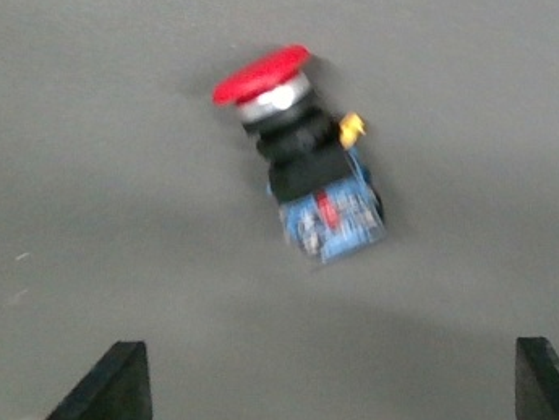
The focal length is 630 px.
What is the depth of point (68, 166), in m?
0.257
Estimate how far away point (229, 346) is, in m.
0.276
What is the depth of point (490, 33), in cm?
25.0
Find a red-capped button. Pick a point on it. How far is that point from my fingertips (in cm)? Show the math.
Where the fingertips would meet: at (335, 380), depth: about 16.4 cm
Red-capped button: at (277, 67), depth: about 22.2 cm
Ahead = object depth - fingertip depth = 22.2 - 16.4 = 5.8 cm
Right of the fingertips: about -2.4 cm
Down from the fingertips: about -8.9 cm
Straight-line distance = sqrt(ahead^2 + right^2 + down^2) = sqrt(5.8^2 + (-2.4)^2 + (-8.9)^2) = 10.9 cm
